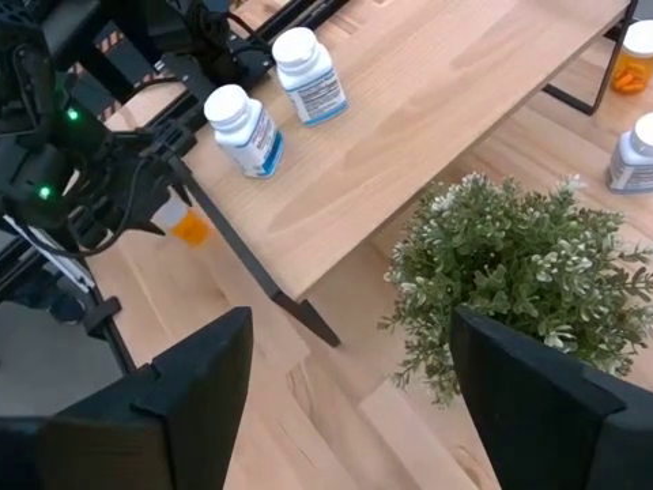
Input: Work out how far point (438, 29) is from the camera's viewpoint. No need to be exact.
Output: roughly 46 cm
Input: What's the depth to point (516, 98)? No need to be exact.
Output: roughly 39 cm
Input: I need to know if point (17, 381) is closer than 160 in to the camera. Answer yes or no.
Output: yes
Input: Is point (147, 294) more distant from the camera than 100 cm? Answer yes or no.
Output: no
